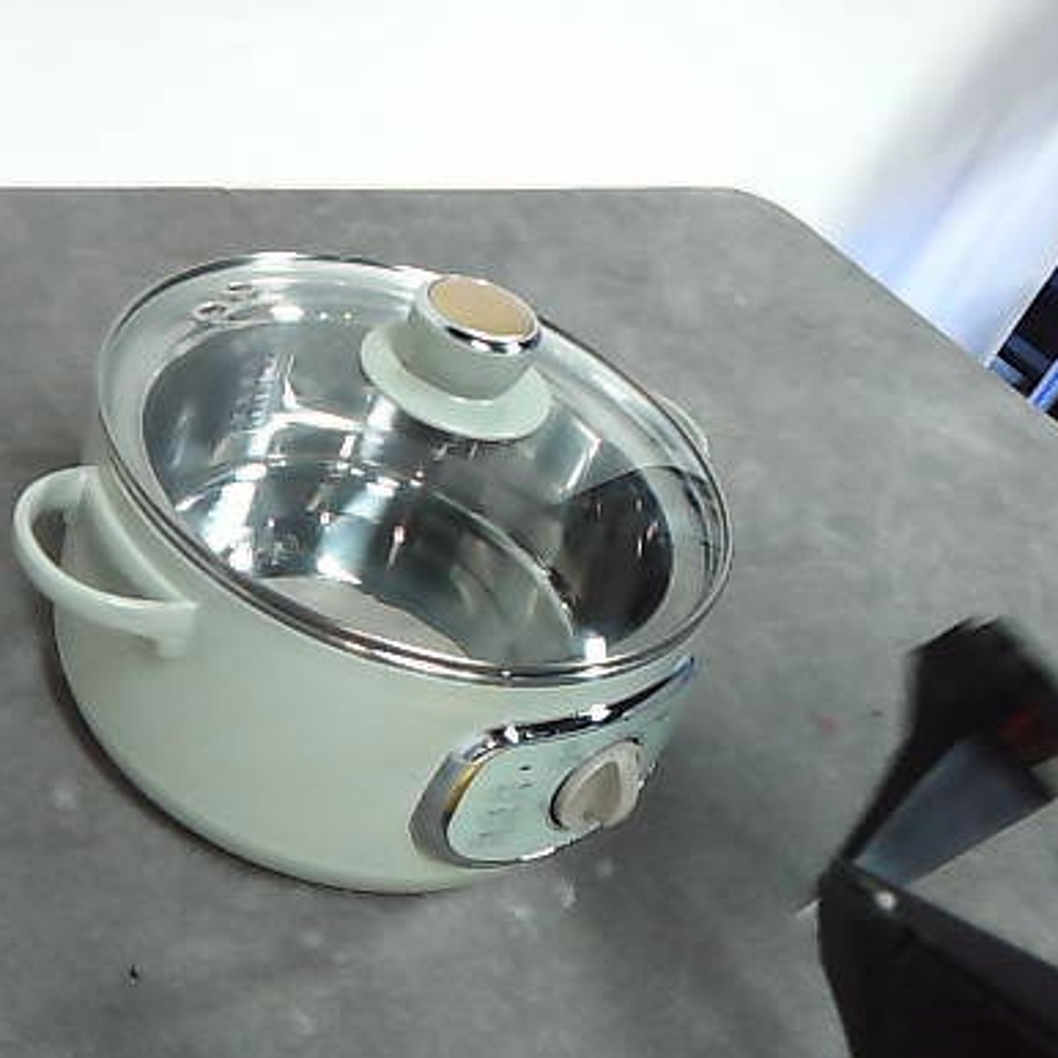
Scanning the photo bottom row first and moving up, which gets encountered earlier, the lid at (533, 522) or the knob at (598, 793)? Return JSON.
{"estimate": "the knob"}
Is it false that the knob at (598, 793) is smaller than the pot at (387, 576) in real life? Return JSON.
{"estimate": "no"}
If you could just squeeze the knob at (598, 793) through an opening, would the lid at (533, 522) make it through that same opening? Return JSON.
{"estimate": "no"}
